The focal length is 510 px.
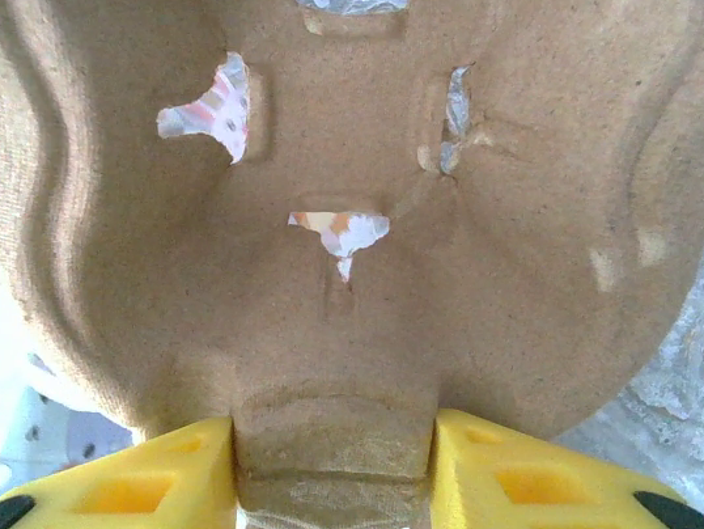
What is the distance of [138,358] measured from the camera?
0.08 metres

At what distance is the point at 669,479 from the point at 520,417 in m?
0.32

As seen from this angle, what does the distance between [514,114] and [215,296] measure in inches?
2.37

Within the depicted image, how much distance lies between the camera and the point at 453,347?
90mm

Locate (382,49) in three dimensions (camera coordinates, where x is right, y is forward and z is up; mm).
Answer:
(5, 90, 38)

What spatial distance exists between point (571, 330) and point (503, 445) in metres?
0.02

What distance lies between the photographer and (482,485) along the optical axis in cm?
6.7

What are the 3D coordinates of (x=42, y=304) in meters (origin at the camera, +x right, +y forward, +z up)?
(-0.045, 0.071, -0.006)

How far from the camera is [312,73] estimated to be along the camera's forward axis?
90 mm

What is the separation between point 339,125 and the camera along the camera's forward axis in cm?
9.5

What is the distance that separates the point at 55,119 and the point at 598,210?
7.7 cm

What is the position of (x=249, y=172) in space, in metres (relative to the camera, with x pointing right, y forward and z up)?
(-0.020, 0.097, 0.018)

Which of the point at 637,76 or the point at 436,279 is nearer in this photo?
the point at 637,76

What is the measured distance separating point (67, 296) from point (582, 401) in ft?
0.27

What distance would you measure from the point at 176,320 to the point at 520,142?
0.07 meters

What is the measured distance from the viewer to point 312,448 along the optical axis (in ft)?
0.27

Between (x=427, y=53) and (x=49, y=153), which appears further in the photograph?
(x=427, y=53)

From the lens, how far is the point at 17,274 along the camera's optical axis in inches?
2.71

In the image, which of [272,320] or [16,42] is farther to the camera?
[272,320]

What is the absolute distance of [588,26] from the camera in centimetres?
7.2

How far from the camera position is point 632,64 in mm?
69
